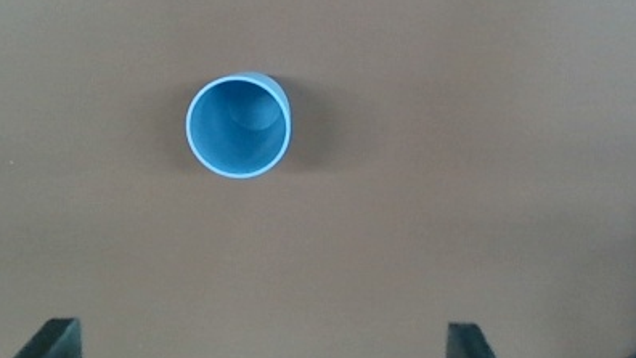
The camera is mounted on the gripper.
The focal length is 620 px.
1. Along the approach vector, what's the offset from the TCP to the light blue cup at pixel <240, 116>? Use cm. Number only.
41.3
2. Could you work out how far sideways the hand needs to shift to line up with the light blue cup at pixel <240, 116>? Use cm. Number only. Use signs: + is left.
5.0
